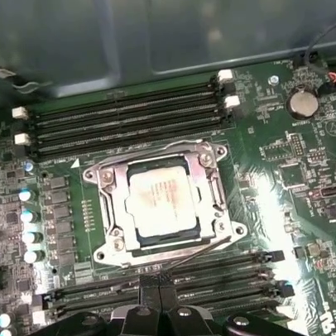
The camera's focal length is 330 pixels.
Along the viewing direction, how far away is the cpu cover at (104,210) (millimeters)? No need to be exact. Number only. 221
How far does the surface at (212,271) lie from the point of view of this shot (millimeters)? No need to be exact. Number only. 217
Determine whether the surface at (197,333) is positioned farther from the camera than the surface at (318,53). Yes or no? No.
which is deeper the surface at (306,67) or the surface at (258,26) surface at (306,67)
If you measured straight from the surface at (318,53) to the cpu cover at (104,210) with a ruler, what would you get (millimeters)? No need to be exact. Number only. 193
